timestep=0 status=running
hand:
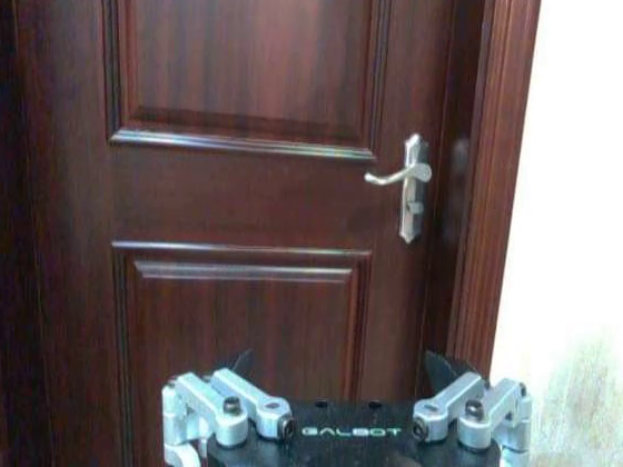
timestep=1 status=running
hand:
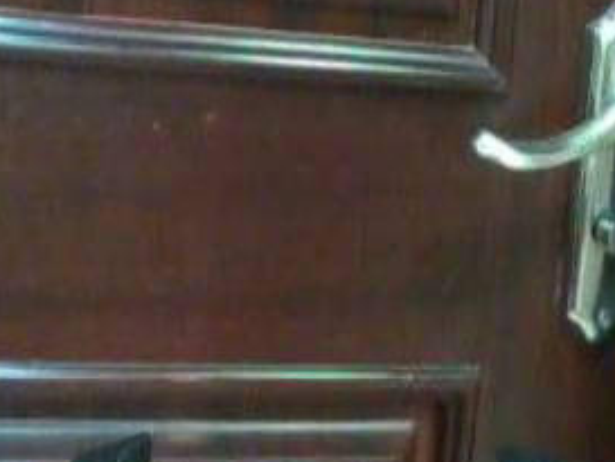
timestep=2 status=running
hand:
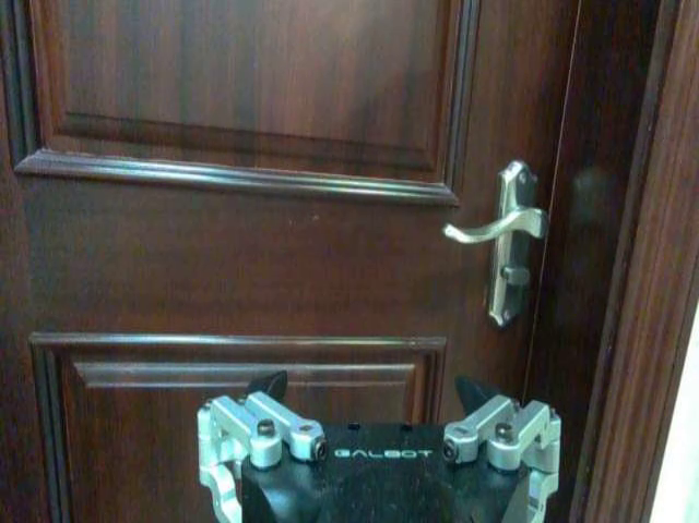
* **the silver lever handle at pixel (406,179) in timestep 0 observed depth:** 663 millimetres
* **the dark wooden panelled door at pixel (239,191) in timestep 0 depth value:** 650 millimetres
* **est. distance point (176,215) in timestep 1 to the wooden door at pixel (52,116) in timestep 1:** 77 millimetres
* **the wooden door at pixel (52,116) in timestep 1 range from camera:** 387 millimetres
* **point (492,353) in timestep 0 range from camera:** 610 millimetres
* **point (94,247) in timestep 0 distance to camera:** 637 millimetres
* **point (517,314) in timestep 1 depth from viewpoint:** 454 millimetres
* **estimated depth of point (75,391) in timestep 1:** 419 millimetres
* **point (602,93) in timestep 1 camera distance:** 428 millimetres
